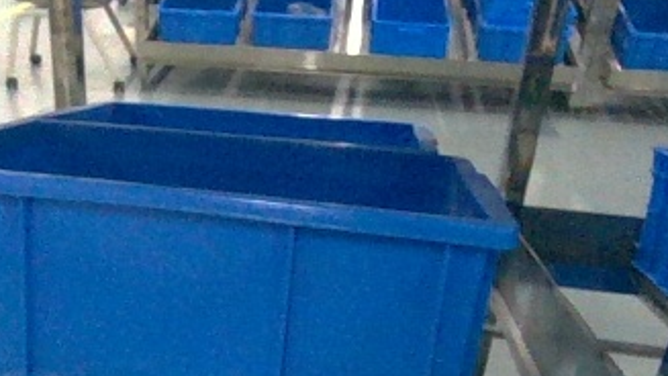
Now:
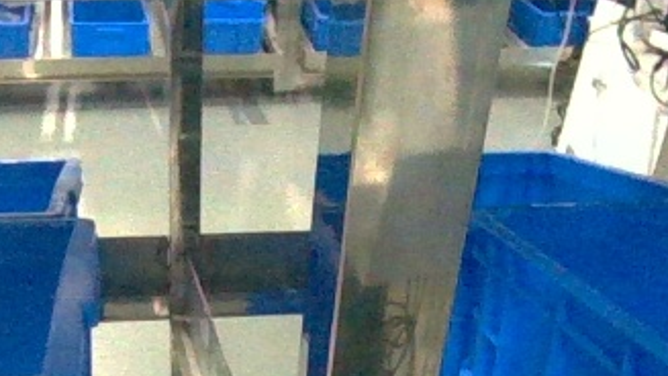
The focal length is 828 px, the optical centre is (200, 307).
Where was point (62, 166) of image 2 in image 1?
[412, 127]
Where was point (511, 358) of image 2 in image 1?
out of view
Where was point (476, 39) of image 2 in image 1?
out of view
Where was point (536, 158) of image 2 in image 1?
out of view
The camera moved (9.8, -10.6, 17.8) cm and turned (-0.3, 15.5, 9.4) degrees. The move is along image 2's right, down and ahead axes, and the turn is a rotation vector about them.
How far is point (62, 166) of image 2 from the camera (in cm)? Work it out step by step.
In image 1: (412, 127)
Lens distortion: small
Corrected for the turn = (412, 127) rotated by (0.3, -15.5, -9.4) degrees = (153, 114)
Parallax in x = 153 - 62 = 91 px
Pixels from centre = 153 - 200 = -47 px
Depth = (focal length · move right - pixels from centre · move ahead) / parallax = (828 · 9.8 - (-47) · 17.8) / 91 = (8114.4 - (-836.6)) / 91 = 8951 / 91 = 98.4 cm
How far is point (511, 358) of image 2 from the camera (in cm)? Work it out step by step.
In image 1: out of view, so can't triangulate
Estimated depth ≈ 57.1 cm
